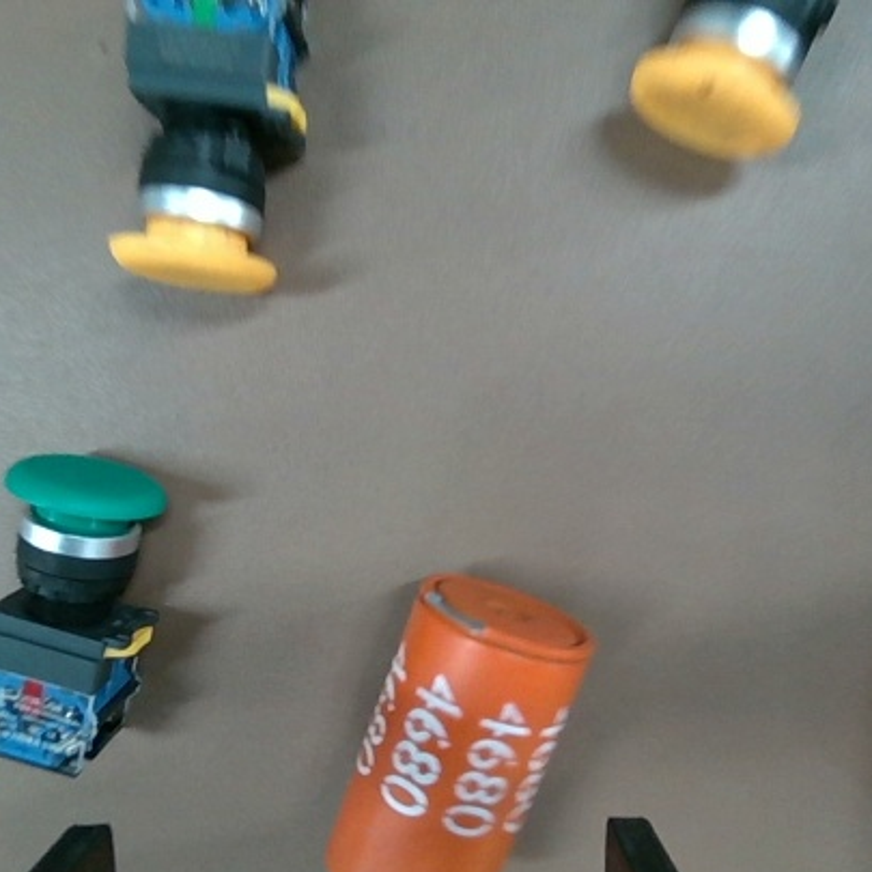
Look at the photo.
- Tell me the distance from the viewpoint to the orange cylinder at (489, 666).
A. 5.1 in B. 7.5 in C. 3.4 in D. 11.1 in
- B. 7.5 in
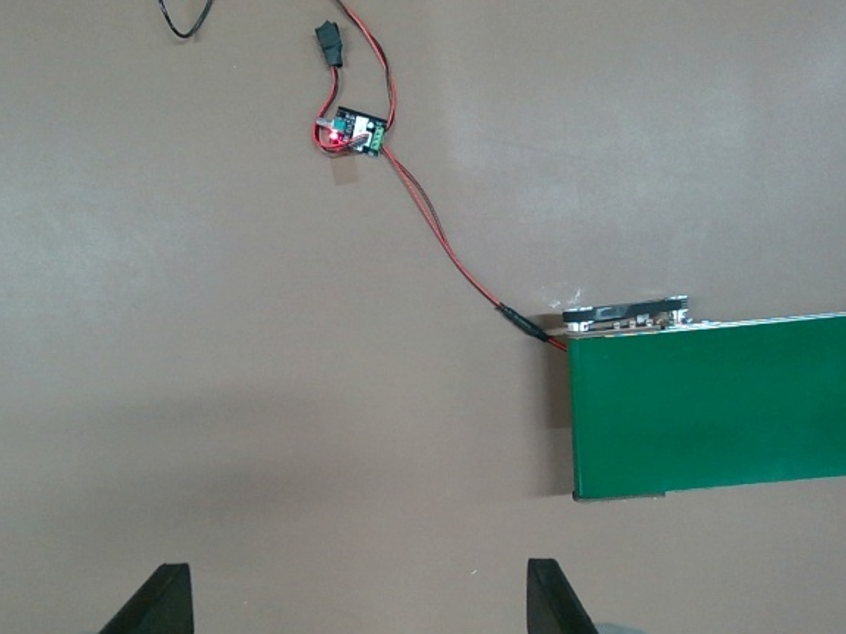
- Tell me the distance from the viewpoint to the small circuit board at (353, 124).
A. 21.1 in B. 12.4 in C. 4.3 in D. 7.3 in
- A. 21.1 in
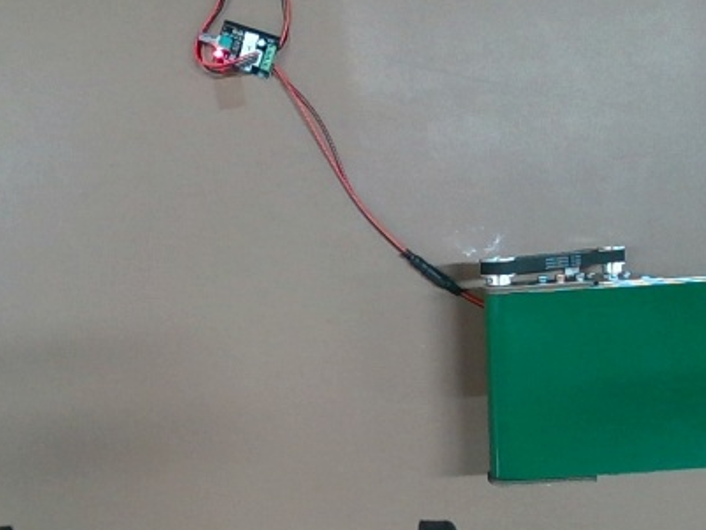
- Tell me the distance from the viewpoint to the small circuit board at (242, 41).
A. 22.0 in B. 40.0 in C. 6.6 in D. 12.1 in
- A. 22.0 in
